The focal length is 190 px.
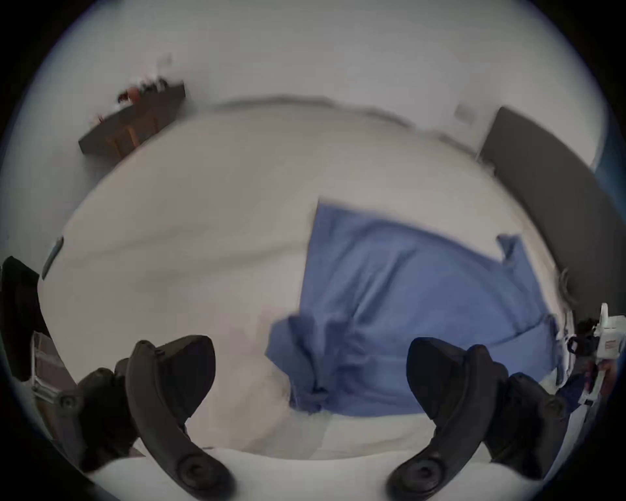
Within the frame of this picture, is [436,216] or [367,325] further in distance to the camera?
[436,216]

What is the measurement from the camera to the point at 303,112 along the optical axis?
73.7 cm

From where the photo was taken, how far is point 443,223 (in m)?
0.335

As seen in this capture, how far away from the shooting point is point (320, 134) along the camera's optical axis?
0.539 meters

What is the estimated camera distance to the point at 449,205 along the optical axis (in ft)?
1.256

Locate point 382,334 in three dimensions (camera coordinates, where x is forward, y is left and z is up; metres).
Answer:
(0.198, -0.083, -0.100)

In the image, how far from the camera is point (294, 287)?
224 millimetres

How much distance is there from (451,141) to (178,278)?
158.9 centimetres

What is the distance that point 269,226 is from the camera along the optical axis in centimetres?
27.5

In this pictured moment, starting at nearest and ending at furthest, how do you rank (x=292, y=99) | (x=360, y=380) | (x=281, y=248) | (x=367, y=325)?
1. (x=360, y=380)
2. (x=367, y=325)
3. (x=281, y=248)
4. (x=292, y=99)

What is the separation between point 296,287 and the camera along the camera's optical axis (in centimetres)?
22.3

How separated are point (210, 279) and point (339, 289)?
16.7 cm

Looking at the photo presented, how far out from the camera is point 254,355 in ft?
0.563

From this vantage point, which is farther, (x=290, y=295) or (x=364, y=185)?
(x=364, y=185)

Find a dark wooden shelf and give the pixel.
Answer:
[132,126]

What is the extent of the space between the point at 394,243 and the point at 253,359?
25.9 cm

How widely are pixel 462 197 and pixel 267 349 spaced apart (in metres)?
0.628

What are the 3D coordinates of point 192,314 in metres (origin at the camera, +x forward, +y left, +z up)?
(0.185, 0.146, -0.077)
